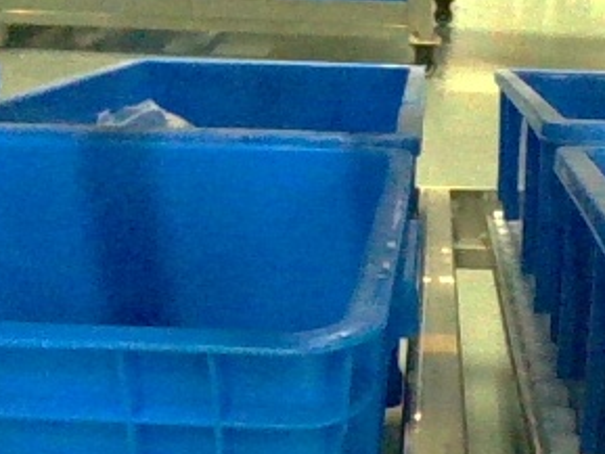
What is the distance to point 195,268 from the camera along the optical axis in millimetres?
617

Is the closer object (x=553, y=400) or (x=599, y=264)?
(x=599, y=264)

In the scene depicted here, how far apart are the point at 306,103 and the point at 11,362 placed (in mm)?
823

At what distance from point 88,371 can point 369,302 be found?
95 mm

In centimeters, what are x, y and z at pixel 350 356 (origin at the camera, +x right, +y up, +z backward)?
(1.5, -4.2, -26.9)

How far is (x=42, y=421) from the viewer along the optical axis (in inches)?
11.21

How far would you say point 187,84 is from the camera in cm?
108.8

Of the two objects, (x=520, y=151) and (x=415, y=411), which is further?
(x=520, y=151)

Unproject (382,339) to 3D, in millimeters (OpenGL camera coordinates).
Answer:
(28, -40, -298)

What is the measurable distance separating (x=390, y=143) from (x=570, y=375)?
0.208m

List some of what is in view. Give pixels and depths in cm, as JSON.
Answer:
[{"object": "box", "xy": [53, 383], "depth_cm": 27.9}]

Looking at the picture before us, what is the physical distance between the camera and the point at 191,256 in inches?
24.23

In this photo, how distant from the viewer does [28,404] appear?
28.4cm

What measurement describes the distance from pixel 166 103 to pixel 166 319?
510mm

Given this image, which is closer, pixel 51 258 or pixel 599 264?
pixel 599 264

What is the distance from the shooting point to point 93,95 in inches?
36.67

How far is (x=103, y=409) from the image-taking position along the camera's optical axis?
0.281m

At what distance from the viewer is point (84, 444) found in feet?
0.940
